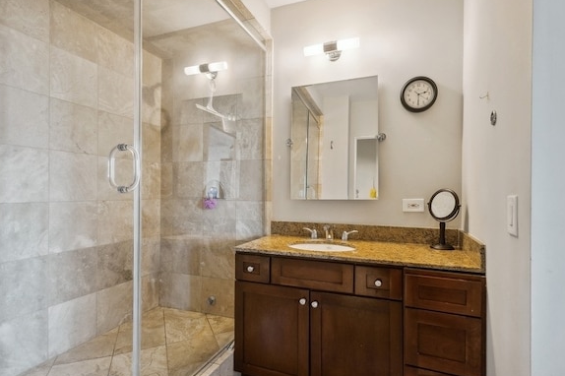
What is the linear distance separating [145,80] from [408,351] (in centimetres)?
217

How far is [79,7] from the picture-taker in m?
1.74

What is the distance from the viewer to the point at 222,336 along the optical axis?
197 cm

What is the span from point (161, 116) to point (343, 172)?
53.9 inches

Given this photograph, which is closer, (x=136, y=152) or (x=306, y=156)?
(x=136, y=152)

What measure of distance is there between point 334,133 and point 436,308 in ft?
4.26

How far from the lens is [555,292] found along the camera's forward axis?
0.74 meters

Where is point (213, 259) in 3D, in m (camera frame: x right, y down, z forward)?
(-0.55, 0.56, 2.25)

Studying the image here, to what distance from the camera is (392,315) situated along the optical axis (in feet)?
4.73

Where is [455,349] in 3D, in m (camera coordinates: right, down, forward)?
(0.80, 0.75, 1.32)

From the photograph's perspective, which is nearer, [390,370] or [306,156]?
[390,370]

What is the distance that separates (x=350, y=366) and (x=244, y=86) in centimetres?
206

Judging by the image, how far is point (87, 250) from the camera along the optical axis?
73.3 inches

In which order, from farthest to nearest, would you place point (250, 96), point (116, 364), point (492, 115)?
point (250, 96) > point (116, 364) > point (492, 115)

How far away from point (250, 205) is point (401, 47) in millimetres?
1603

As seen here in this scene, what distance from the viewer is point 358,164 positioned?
2065mm

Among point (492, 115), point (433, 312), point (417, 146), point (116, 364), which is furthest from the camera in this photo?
point (417, 146)

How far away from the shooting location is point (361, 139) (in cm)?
206

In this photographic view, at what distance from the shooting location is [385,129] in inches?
79.9

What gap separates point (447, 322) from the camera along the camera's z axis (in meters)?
1.34

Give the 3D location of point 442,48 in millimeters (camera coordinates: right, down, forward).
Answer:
(1066, -929, 1900)

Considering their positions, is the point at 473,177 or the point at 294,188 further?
the point at 294,188

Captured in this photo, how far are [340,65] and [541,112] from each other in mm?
1587
